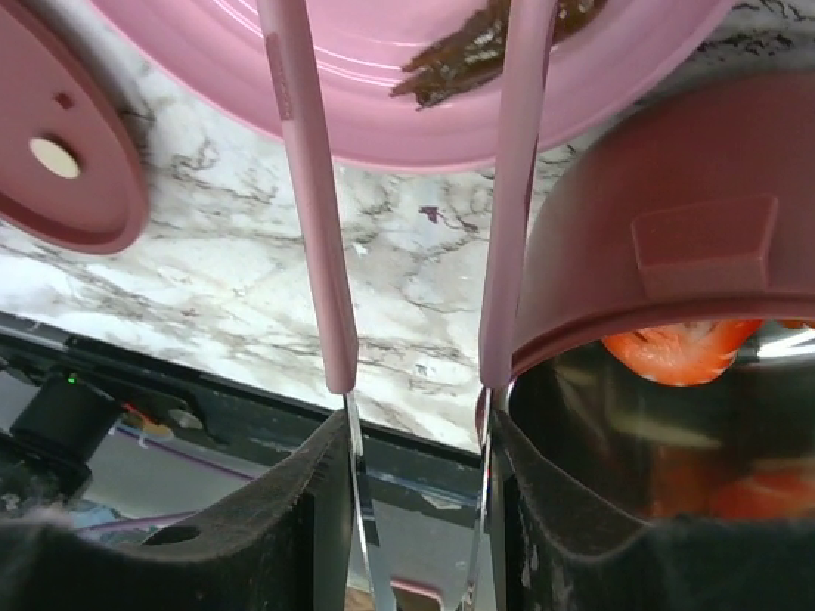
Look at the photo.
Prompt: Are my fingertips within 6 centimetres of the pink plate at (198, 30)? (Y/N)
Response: N

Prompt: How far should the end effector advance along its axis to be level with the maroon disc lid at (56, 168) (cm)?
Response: ~14.7 centimetres

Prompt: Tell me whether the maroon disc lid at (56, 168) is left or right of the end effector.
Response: Left

